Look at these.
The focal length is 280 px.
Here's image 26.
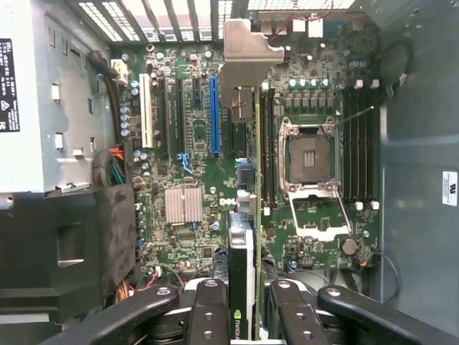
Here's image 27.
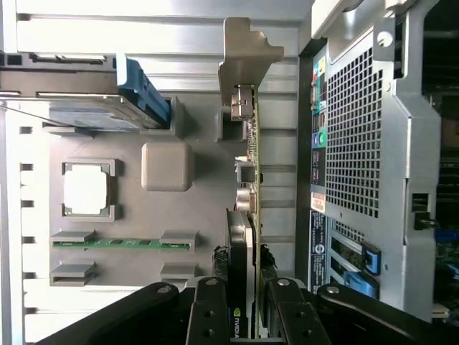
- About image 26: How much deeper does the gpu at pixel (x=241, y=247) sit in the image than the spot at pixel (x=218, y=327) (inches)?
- ~1.8 inches.
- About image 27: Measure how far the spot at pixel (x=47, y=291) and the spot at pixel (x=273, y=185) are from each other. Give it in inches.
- ~11.0 inches.
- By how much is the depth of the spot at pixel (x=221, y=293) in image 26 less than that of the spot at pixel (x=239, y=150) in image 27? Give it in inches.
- 8.2 inches.
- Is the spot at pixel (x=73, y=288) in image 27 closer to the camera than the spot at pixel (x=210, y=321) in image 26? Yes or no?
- No.
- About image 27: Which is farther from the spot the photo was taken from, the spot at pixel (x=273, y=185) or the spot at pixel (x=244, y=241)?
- The spot at pixel (x=273, y=185).
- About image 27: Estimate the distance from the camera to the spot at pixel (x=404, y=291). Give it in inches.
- ~5.9 inches.
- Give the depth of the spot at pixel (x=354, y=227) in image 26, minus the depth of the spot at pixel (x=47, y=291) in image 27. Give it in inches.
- 2.0 inches.
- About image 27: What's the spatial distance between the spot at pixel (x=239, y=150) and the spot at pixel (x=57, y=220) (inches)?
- ~8.3 inches.
